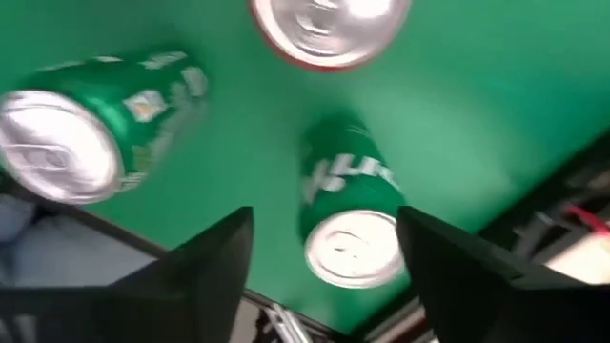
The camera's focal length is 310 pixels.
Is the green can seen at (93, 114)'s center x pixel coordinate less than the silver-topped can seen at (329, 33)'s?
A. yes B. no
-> A
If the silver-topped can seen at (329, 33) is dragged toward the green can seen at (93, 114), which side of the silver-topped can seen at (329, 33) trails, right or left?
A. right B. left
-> A
